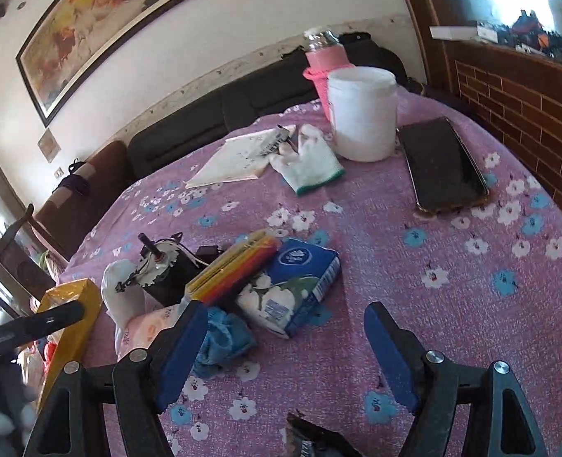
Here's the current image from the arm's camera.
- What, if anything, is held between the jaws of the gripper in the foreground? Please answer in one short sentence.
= The gripper's open jaws do not appear to be holding anything.
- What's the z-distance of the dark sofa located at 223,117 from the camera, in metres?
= 1.377
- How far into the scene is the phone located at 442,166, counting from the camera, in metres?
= 0.219
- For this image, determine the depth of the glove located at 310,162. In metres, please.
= 0.297
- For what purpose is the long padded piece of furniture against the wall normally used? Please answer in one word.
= Sitting
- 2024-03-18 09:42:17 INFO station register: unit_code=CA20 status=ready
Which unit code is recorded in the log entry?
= The unit code is CA20.
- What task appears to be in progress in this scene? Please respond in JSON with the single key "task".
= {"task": "picking up or sorting assorted items on a table"}
